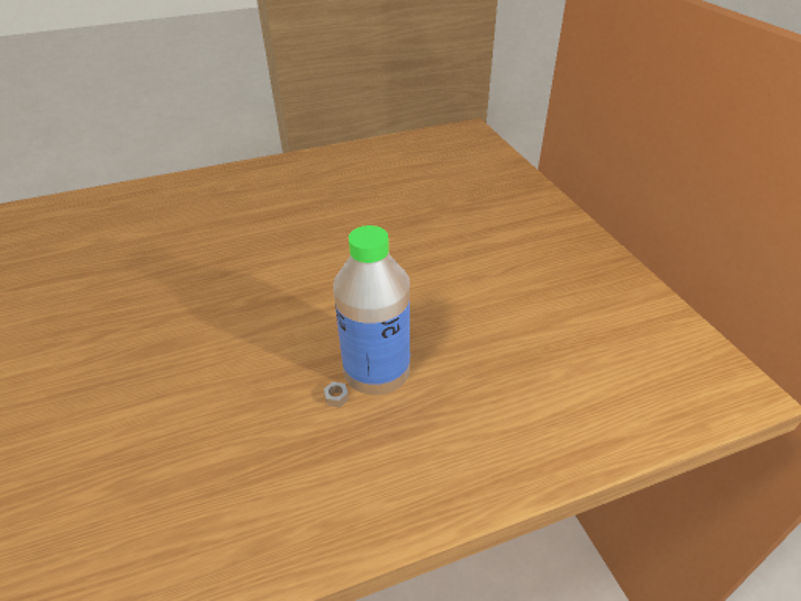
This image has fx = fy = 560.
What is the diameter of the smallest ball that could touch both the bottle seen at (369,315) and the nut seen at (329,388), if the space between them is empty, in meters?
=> 0.006
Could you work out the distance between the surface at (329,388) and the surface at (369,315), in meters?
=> 0.096
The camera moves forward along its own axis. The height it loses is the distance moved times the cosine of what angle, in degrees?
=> 48
